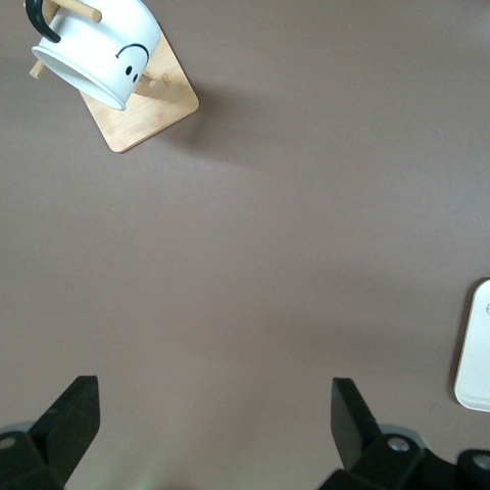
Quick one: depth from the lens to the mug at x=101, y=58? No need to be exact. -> ~34 cm
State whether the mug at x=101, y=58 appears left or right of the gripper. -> left
